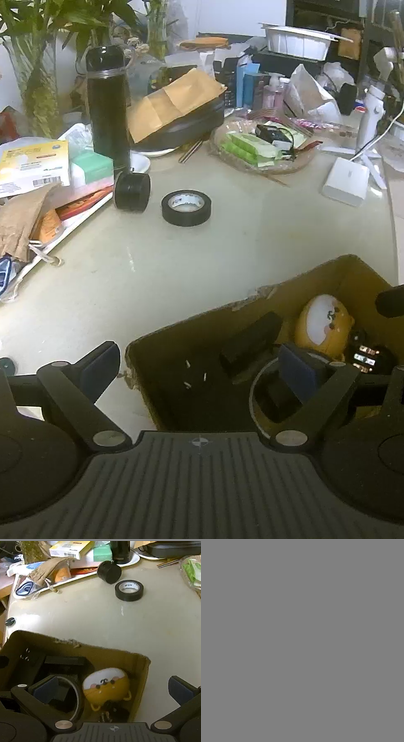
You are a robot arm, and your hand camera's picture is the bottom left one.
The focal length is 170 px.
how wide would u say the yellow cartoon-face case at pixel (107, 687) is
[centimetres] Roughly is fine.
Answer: 5
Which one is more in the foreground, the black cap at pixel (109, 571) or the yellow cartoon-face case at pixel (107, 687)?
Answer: yellow cartoon-face case
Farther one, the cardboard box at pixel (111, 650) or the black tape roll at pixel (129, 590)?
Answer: black tape roll
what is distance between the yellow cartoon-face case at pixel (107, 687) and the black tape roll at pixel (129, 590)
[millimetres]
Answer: 287
